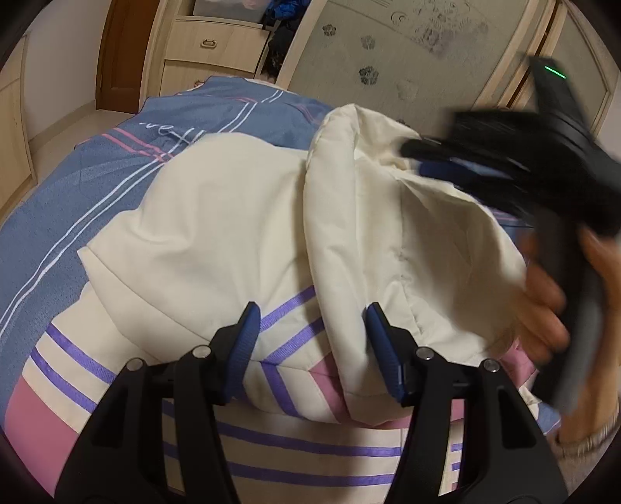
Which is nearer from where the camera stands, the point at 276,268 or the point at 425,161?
the point at 276,268

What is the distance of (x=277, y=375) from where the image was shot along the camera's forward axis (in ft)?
0.316

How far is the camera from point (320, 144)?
0.492ft

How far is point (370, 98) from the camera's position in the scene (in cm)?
79.9

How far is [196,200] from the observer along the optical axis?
0.392 ft

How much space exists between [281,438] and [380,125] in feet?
0.802

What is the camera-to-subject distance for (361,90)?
0.775 metres

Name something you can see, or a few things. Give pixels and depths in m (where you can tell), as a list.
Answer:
- blue striped bed cover [70,202]
- large cream garment [233,217]: 0.126 m

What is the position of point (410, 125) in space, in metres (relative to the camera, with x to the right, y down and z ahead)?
(0.429, -0.526, 0.870)

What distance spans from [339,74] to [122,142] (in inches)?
32.22

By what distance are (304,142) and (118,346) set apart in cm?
37.0

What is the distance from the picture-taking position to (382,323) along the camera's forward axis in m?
0.097

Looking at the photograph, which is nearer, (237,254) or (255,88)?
(237,254)

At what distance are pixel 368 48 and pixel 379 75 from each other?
0.123 metres

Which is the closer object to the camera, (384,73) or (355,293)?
(355,293)

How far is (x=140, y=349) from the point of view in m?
0.088

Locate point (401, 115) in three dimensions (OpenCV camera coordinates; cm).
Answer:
(37.7, -55.3, 84.2)

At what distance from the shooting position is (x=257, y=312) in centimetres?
10.6
